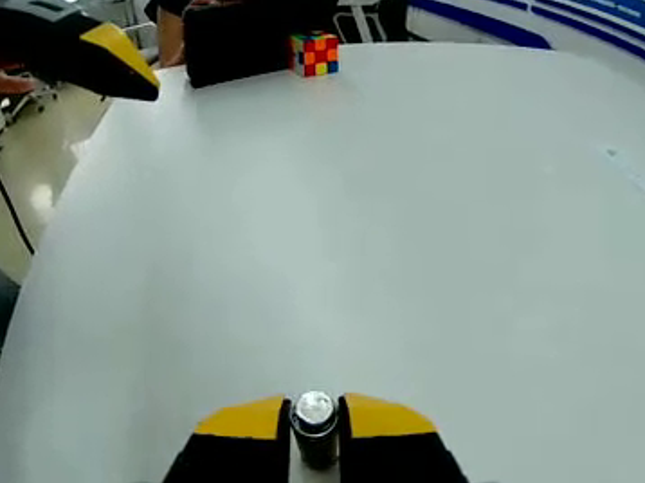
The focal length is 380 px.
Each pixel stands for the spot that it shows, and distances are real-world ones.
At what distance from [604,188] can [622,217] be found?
44 mm

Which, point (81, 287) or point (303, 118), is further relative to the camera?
point (303, 118)

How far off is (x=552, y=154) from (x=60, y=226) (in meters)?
0.474

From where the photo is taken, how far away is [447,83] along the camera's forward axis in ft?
1.591

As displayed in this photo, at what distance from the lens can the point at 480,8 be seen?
8.512 ft

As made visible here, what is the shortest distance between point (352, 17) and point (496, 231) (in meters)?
2.141

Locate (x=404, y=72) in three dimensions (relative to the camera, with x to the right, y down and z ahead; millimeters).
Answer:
(124, -250, 519)

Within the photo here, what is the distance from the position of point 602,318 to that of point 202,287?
0.250m

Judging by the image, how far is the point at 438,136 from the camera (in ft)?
1.183

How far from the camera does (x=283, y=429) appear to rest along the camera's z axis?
89mm

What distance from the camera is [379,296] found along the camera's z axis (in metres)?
0.213

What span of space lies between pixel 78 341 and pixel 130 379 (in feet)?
0.157

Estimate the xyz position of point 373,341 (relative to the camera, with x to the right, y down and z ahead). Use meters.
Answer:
(0.026, 0.052, 0.191)

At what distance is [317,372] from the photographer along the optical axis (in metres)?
0.178

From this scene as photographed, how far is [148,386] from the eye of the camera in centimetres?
16.9

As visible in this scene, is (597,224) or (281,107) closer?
(597,224)

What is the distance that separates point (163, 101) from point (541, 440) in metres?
0.542

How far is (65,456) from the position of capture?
13.3cm

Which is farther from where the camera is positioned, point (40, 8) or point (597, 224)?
point (597, 224)

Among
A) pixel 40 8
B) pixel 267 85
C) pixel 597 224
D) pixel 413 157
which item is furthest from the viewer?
pixel 267 85

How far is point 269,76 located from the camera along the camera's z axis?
0.515 metres

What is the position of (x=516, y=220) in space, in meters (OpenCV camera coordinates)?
(0.146, -0.014, 0.260)

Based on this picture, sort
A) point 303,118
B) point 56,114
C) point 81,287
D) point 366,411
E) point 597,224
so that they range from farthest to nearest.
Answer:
1. point 56,114
2. point 303,118
3. point 597,224
4. point 81,287
5. point 366,411
